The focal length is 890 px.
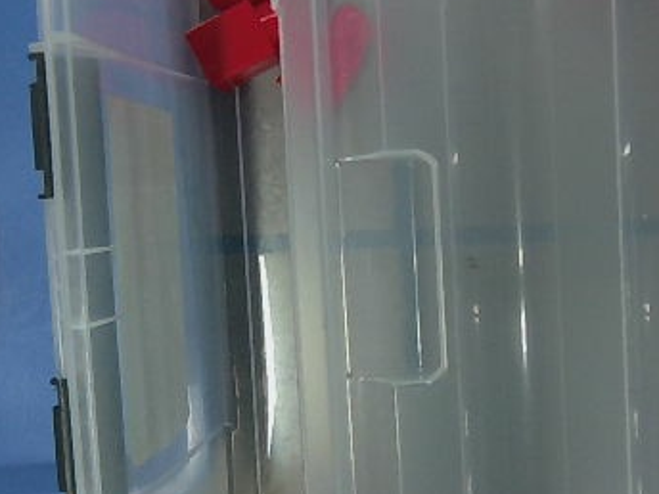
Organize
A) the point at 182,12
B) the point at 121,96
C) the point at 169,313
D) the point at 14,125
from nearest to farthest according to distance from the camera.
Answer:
the point at 121,96 < the point at 169,313 < the point at 182,12 < the point at 14,125

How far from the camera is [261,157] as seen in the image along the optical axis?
0.488m

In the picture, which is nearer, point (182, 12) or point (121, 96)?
point (121, 96)

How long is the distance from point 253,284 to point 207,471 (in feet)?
0.337

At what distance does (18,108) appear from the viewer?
494 millimetres

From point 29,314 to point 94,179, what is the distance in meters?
0.192

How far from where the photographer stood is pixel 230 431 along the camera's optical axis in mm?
498

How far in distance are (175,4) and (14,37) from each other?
0.109 meters

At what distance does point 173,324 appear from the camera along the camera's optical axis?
16.48 inches

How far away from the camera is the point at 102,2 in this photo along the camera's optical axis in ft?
1.157

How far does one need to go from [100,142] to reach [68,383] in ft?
0.302

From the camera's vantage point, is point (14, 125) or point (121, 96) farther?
point (14, 125)

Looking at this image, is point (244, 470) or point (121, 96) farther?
point (244, 470)

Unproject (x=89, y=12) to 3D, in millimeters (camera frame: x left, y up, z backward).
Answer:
(91, 89, -340)

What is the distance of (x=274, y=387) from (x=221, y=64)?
0.584 feet

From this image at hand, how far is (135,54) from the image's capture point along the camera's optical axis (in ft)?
1.250

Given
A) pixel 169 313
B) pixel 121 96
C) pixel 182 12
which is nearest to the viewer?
pixel 121 96

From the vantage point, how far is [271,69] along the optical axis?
0.482 meters

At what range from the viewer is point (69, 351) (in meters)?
0.329

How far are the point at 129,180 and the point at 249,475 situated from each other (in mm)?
207

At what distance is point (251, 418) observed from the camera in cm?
49.8

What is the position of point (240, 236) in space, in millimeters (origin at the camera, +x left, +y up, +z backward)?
(49, 6, -491)

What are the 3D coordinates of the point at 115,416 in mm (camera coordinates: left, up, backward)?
(83, -66, -348)
